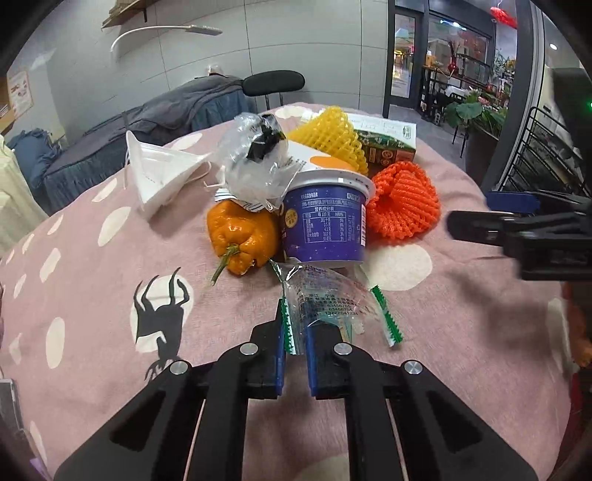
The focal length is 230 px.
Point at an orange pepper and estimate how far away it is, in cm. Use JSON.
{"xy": [245, 239], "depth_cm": 15.5}
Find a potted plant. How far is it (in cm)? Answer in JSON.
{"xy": [480, 152], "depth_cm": 138.1}
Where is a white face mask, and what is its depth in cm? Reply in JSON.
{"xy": [161, 162], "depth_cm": 23.5}
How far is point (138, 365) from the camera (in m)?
0.112
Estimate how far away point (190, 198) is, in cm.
23.1
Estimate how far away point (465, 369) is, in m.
0.093
